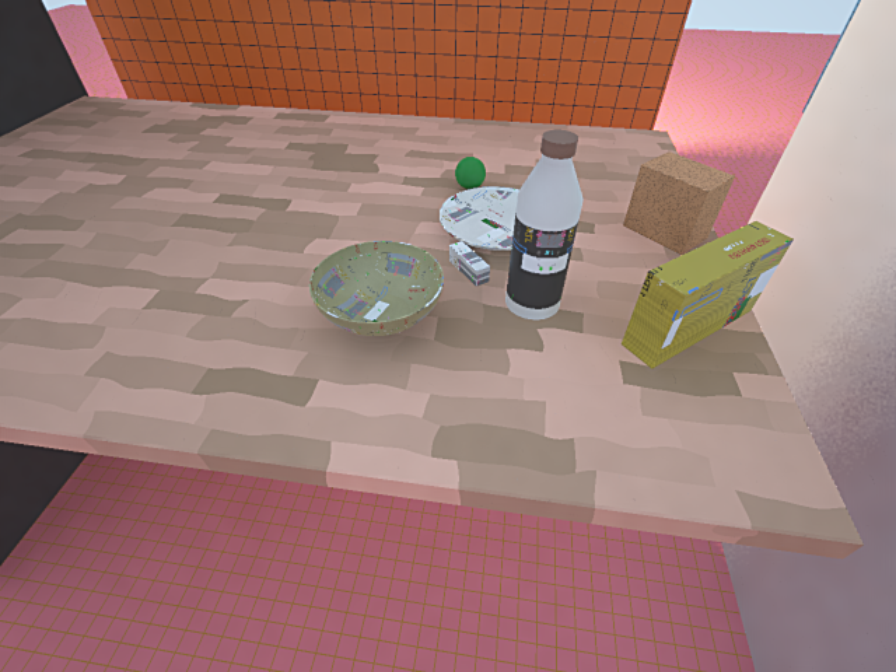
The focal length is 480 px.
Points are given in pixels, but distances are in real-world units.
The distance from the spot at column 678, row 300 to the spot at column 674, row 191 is 9.0 inches.
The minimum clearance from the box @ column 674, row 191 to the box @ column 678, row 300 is 2.9 inches.
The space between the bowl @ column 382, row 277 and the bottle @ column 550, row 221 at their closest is 2.8 inches.
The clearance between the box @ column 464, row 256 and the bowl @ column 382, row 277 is 2.1 inches.
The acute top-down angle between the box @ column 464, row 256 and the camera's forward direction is 31 degrees.
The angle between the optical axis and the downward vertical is 46 degrees.
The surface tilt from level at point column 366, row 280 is 42 degrees.
